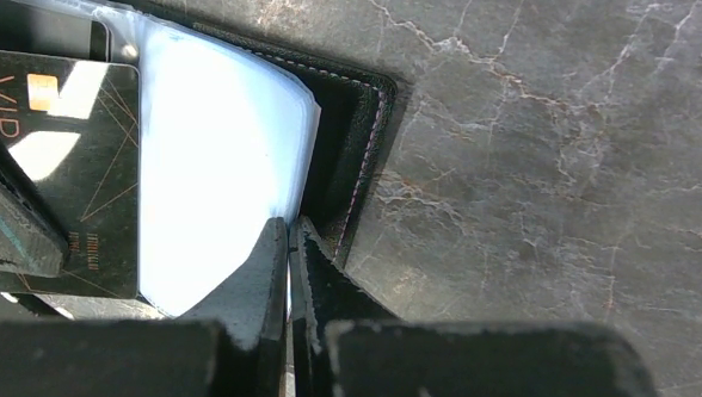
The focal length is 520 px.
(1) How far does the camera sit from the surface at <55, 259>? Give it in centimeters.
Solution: It's 16.0 centimeters away.
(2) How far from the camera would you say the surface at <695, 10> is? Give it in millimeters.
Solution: Somewhere near 115 millimeters.
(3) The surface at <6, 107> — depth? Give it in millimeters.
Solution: Its depth is about 141 millimeters.
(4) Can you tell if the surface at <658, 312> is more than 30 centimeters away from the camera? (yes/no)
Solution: no
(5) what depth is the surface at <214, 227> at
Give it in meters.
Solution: Close to 0.157 meters.
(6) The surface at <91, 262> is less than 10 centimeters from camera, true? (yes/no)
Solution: no
